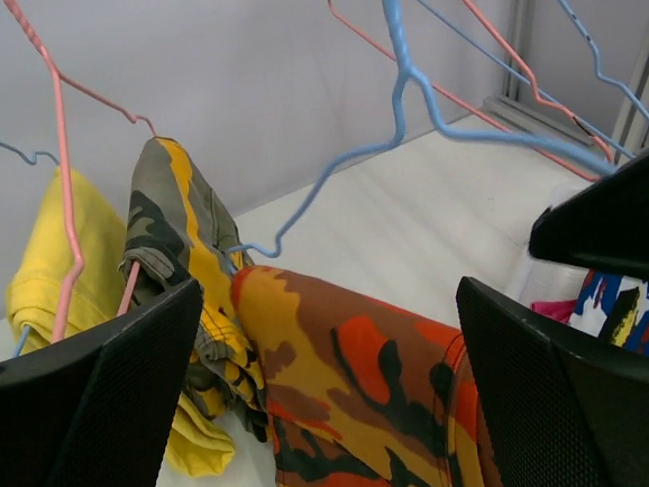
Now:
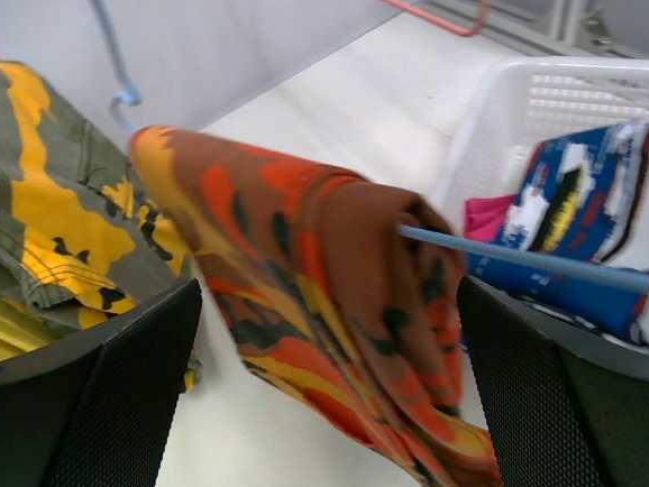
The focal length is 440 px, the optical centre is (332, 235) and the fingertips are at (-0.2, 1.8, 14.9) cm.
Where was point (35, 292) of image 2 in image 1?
[208, 346]
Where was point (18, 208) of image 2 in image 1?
[192, 270]
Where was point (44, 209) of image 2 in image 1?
[202, 271]
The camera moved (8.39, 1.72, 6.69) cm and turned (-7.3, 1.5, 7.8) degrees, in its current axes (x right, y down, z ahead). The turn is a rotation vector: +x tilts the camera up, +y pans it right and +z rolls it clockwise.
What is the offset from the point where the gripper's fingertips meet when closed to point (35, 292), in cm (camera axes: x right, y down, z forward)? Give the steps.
Match in image 1: (208, 346)
Lens distortion: small
Without the rotation = (208, 346) rotated by (7.3, -1.5, -7.8) degrees = (211, 305)
Shift in x = 211 - 35 = 176 px
Pixels from centre = 211 - 332 = -121 px
Depth = (focal length * move right - pixels from centre * move ahead) / shift = (440 * 8.39 - (-121) * 6.69) / 176 = (3691.6 - (-809.49)) / 176 = 4501.09 / 176 = 25.6 cm
Right of the camera ~ -17.5 cm
Down from the camera ~ 3.3 cm
Offset = (right, down, depth) - fingertips = (-17.5, 3.3, 25.6) - (-0.2, 1.8, 14.9) = (-17.3, 1.5, 10.7) cm
Is that point where the fingertips would close? no
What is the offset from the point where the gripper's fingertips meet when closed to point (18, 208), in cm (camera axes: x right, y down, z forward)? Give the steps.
Match in image 1: (192, 270)
Lens distortion: small
Without the rotation = (192, 270) rotated by (7.3, -1.5, -7.8) degrees = (182, 234)
Shift in x = 182 - 18 = 164 px
Pixels from centre = 182 - 332 = -150 px
Depth = (focal length * move right - pixels from centre * move ahead) / shift = (440 * 8.39 - (-150) * 6.69) / 164 = (3691.6 - (-1003.5)) / 164 = 4695.1 / 164 = 28.6 cm
Right of the camera ~ -20.7 cm
Down from the camera ~ -1.8 cm
Offset = (right, down, depth) - fingertips = (-20.7, -1.8, 28.6) - (-0.2, 1.8, 14.9) = (-20.5, -3.6, 13.7) cm
Is that point where the fingertips would close? no
